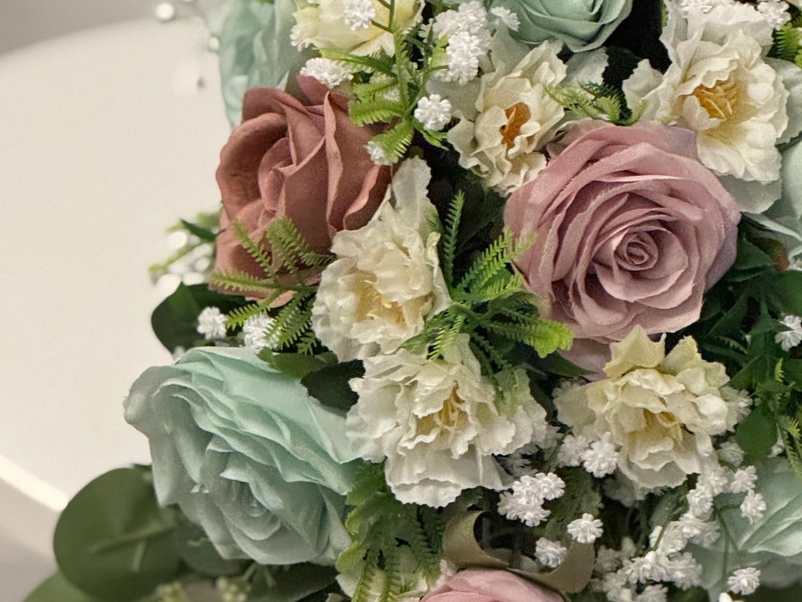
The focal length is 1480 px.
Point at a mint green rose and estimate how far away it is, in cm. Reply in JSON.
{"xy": [247, 456], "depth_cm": 48.0}
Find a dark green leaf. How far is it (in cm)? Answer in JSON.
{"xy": [118, 538], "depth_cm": 62.8}
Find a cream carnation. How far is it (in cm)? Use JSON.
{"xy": [726, 97], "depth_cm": 46.6}
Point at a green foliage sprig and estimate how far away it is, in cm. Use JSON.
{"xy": [488, 303], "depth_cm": 45.9}
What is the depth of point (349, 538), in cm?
49.0
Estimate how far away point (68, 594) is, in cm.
64.0
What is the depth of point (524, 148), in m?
0.463
